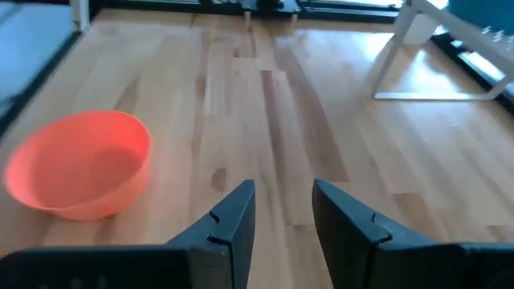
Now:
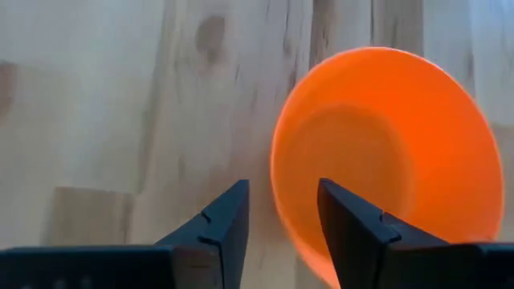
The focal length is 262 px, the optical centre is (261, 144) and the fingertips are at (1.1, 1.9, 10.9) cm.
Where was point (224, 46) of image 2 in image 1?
[226, 183]
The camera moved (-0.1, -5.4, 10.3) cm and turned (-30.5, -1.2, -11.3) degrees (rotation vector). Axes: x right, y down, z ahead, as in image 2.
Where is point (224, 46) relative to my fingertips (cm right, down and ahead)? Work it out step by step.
Same point in image 1: (226, 183)
Lens distortion: small
Corrected for the turn = (226, 183) rotated by (30.5, 1.2, 11.3) degrees = (237, 31)
Disparity in y = 31 − 46 = -15 px
Pixels from centre = 31 − 144 = -113 px
Depth = (focal length × move down − pixels from centre × move ahead) ÷ disparity = (262 × (-5.4) − (-113) × 10.3) ÷ (-15) = (-1414.8 − (-1163.9)) ÷ (-15) = -250.9 ÷ (-15) = 16.7 cm
Right of the camera = (x − centre x) × depth ÷ focal length = (224 − 261) × 16.7 ÷ 262 = -2.4 cm
Down from the camera = (y − centre y) × depth ÷ focal length = (46 − 144) × 16.7 ÷ 262 = -6.2 cm
Offset = (right, down, depth) − fingertips = (-2.4, -6.2, 16.7) − (1.1, 1.9, 10.9) = (-3.5, -8.1, 5.8) cm
Between the fingers? no
